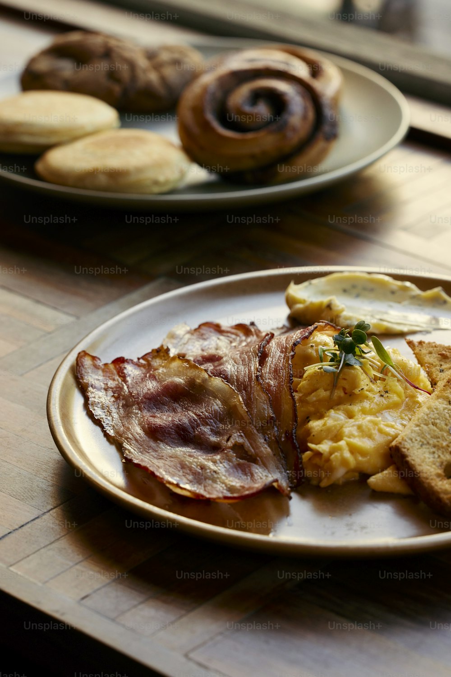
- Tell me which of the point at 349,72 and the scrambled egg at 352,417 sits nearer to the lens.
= scrambled egg at 352,417
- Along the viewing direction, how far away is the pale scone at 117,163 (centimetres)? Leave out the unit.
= 82.5
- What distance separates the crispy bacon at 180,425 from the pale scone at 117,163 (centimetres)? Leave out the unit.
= 30.8
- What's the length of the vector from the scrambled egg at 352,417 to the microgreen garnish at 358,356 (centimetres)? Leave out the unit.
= 3.5
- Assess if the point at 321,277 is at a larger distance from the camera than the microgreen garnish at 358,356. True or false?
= true
